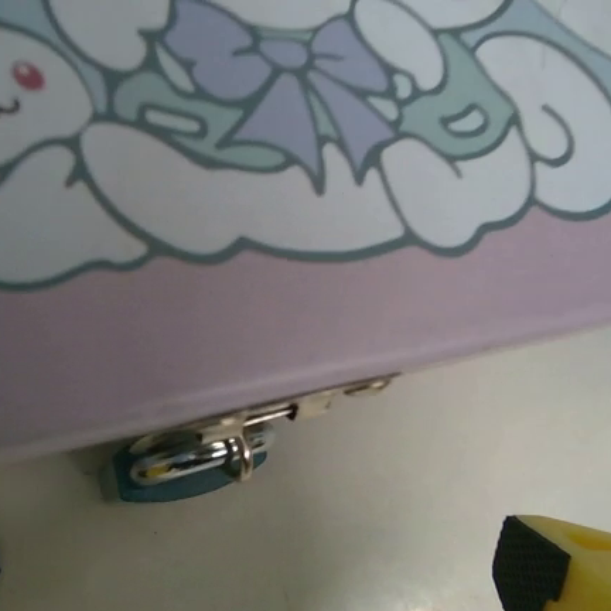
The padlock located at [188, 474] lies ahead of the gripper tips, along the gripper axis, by 1.0 centimetres.
